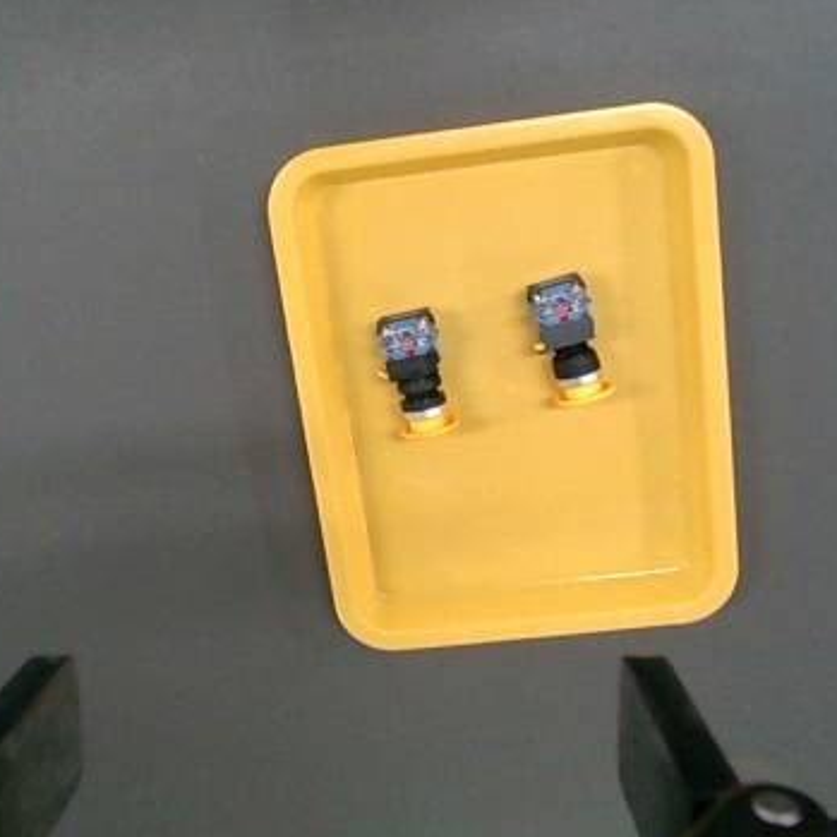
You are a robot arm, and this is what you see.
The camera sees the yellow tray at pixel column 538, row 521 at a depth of 62.7 centimeters.
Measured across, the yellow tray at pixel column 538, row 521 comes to 26.4 centimeters.
